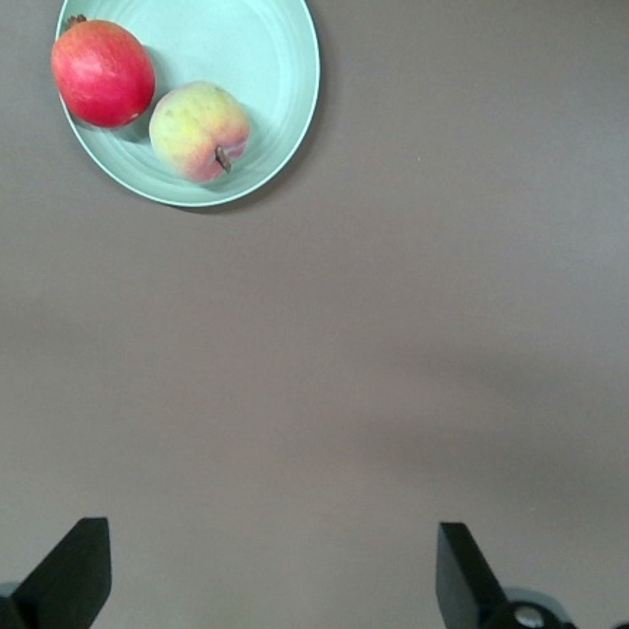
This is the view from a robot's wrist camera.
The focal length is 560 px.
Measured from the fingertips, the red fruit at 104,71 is 406 mm away.
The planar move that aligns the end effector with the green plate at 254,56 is 39 mm to the left and 261 mm up.
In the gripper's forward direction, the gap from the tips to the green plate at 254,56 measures 356 mm.
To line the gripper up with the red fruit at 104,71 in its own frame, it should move 152 mm to the left and 230 mm up.
